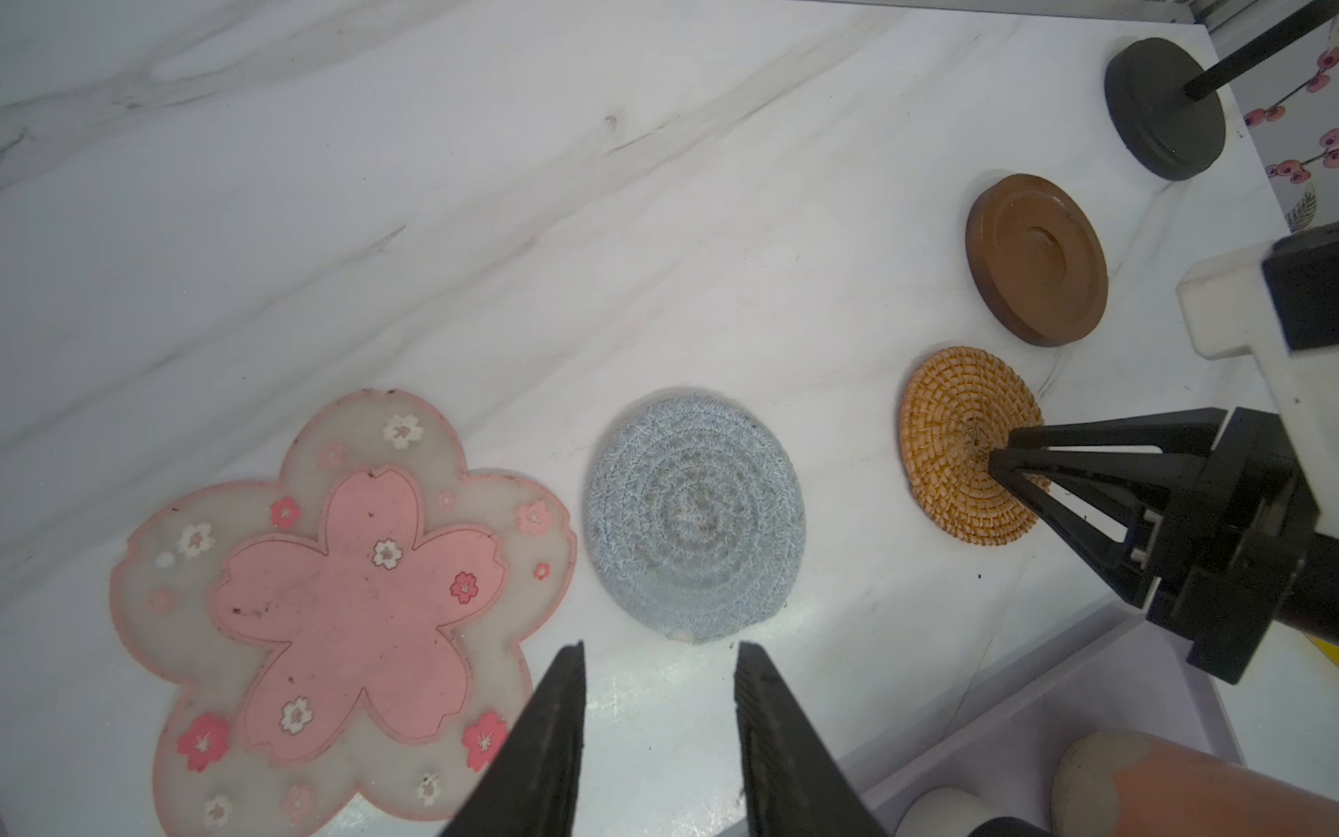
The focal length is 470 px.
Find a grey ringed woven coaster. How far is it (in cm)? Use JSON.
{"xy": [694, 503], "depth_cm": 21.7}
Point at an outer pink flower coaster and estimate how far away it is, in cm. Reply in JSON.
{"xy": [337, 600], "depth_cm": 17.7}
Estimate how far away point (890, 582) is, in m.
0.24
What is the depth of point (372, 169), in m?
0.21
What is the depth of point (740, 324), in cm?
24.6
